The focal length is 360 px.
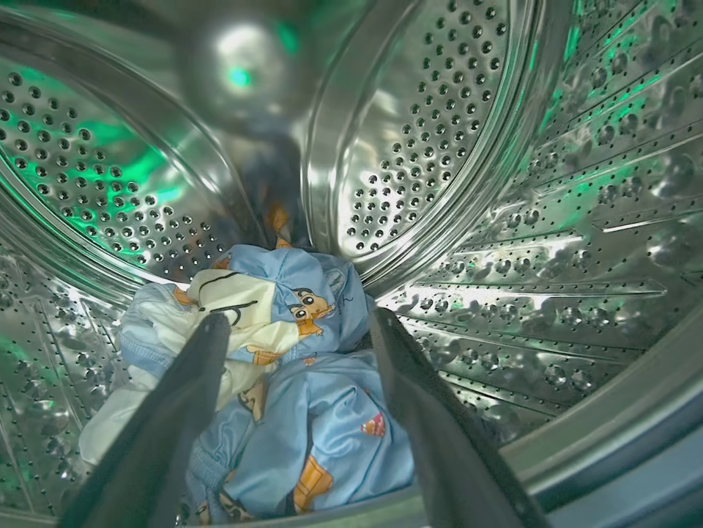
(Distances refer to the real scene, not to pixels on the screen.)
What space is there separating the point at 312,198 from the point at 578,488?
0.281 meters

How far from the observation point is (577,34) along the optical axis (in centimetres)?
29.5

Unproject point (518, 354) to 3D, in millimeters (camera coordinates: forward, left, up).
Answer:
(292, -126, -69)

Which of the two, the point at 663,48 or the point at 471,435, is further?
the point at 663,48

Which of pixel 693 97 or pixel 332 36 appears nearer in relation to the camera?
pixel 693 97

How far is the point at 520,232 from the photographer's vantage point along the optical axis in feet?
1.107

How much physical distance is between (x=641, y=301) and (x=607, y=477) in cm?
14.6

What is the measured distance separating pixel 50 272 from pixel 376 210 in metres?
0.336

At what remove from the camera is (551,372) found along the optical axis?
0.269 metres

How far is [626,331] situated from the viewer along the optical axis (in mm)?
246

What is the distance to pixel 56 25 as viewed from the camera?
0.738 ft

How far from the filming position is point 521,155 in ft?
1.169

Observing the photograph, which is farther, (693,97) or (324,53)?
(324,53)

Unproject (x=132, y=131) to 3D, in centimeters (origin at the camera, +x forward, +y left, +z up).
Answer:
(29.2, 19.3, 11.7)

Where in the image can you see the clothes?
(310, 411)

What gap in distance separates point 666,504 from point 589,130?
10.21 inches

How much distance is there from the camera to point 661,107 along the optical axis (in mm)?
240

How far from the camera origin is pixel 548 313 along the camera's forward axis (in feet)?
0.952
